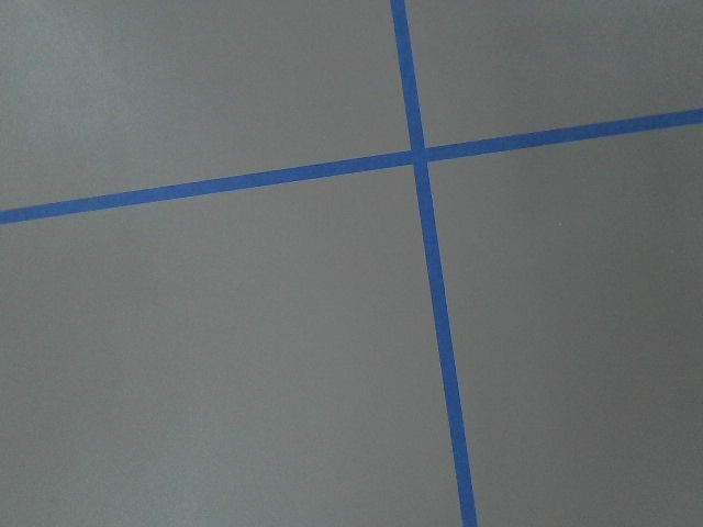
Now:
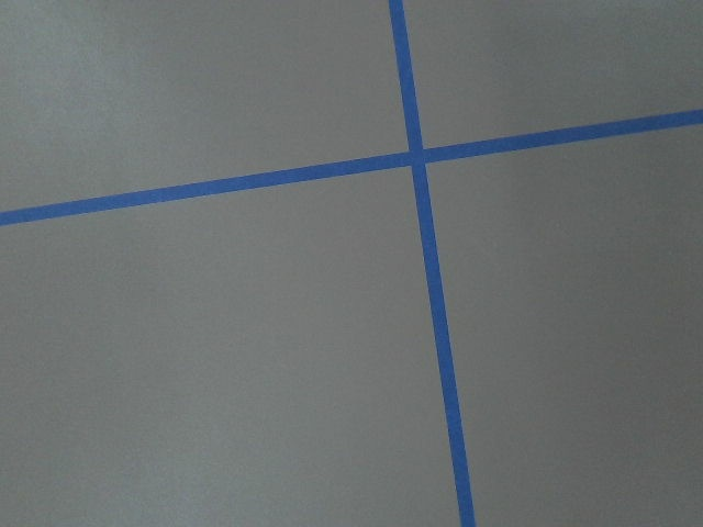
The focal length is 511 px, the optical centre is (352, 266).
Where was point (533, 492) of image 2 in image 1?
[542, 481]
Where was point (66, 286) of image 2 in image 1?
[65, 261]
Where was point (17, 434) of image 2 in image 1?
[13, 413]
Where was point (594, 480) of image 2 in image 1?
[605, 470]
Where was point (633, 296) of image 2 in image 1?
[649, 284]
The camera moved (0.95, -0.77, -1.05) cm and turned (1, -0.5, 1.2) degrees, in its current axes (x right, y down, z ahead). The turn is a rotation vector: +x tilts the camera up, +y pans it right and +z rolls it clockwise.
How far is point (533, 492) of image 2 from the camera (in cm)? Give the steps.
In image 1: (542, 481)
Lens distortion: small
Without the rotation = (542, 481) rotated by (-1, 0.5, -1.2) degrees = (553, 488)
Parallax in x = 553 - 533 = 20 px
Pixels from centre = 553 - 352 = 201 px
Depth = (focal length * move right - pixels from centre * move ahead) / parallax = (511 * 0.95 - 201 * (-1.05)) / 20 = (485.45 - (-211.05)) / 20 = 696.5 / 20 = 34.8 cm
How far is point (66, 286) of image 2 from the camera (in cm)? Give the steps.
In image 1: (65, 261)
Lens distortion: small
Without the rotation = (65, 261) rotated by (-1, 0.5, -1.2) degrees = (71, 276)
Parallax in y = 276 - 286 = -10 px
Pixels from centre = 276 - 266 = 10 px
Depth = (focal length * move down - pixels from centre * move ahead) / parallax = (511 * (-0.77) - 10 * (-1.05)) / (-10) = (-393.47 - (-10.5)) / (-10) = -382.97 / (-10) = 38.3 cm
